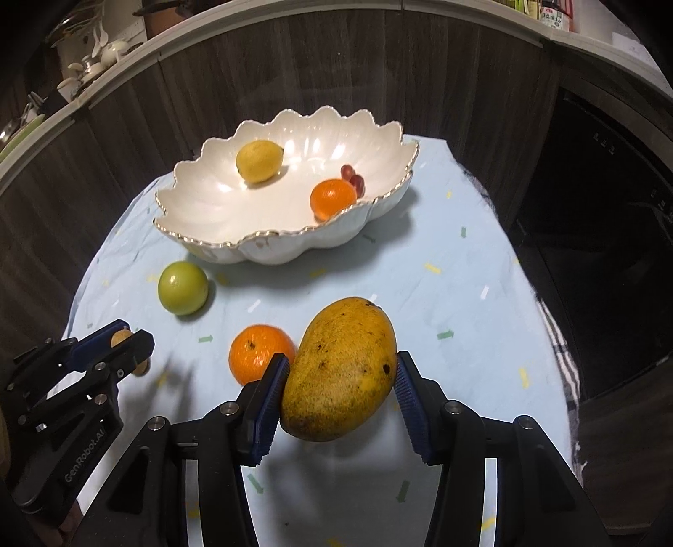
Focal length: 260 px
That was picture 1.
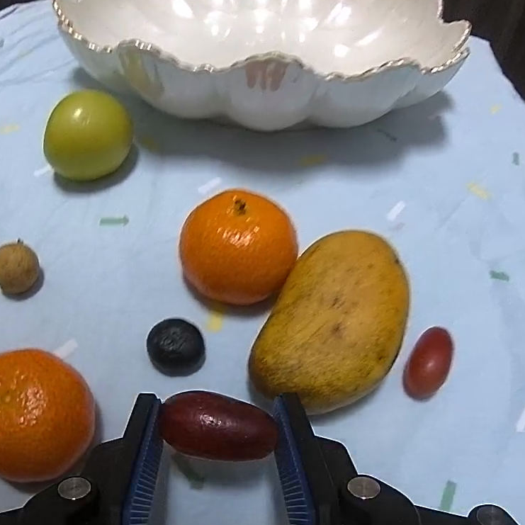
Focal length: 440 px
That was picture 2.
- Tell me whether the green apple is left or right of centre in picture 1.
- left
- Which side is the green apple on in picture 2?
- left
